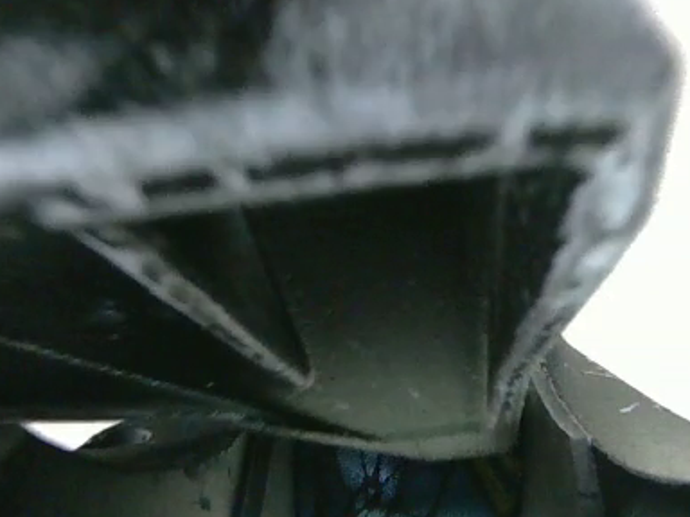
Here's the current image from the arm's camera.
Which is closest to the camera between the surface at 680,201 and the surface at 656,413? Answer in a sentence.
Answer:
When the surface at 680,201 and the surface at 656,413 are compared by distance to the camera, the closer is the surface at 656,413.
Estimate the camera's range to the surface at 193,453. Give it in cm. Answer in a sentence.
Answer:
Measured from the camera, the surface at 193,453 is 7.0 cm away.
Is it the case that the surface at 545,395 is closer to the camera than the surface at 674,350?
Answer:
yes
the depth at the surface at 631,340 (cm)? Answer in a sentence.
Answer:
Along the camera's viewing axis, the surface at 631,340 is 14.8 cm out.
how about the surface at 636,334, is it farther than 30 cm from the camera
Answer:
no
